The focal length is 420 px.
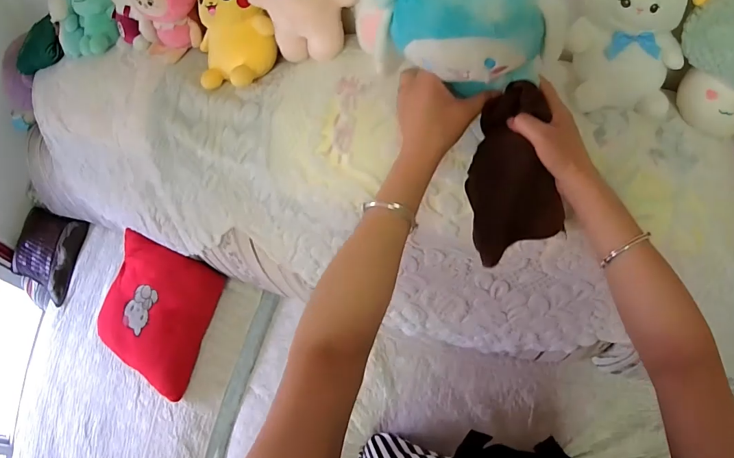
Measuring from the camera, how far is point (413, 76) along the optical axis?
45.4 centimetres

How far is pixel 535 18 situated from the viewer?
0.319 metres

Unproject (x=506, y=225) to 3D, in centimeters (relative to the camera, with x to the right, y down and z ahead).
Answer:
(15.2, -0.3, 44.3)

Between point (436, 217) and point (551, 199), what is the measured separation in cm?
18.6

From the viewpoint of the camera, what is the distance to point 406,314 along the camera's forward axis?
79.8cm

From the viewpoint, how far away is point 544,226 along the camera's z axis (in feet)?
1.450

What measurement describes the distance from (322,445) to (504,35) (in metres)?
0.371

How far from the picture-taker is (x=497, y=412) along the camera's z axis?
841 millimetres

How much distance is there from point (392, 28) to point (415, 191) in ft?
0.551

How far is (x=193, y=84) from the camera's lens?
2.287 feet

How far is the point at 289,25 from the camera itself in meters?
0.567

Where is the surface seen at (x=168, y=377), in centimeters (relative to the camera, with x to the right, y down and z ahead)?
(-51.7, 38.6, 95.2)

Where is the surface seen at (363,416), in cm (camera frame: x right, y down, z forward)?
(-2.0, 44.1, 91.9)

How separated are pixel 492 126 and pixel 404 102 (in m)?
0.100

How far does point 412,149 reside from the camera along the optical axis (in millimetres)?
422

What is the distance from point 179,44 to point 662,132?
83.3cm

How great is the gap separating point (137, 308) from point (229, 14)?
792 mm

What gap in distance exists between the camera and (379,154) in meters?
0.572

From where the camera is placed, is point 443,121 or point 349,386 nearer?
point 349,386
